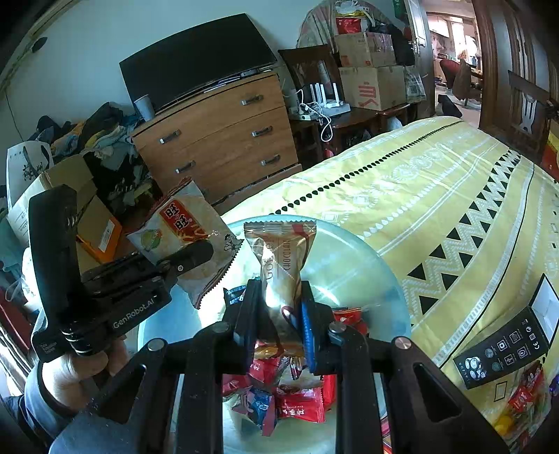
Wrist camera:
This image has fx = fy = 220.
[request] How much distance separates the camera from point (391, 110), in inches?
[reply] 45.1 in
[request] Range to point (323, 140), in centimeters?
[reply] 117.7 cm
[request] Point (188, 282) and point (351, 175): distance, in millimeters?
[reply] 469 mm
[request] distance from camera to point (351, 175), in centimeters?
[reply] 49.1 cm
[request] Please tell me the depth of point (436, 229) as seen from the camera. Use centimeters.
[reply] 34.7 cm
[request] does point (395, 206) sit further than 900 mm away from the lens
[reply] No
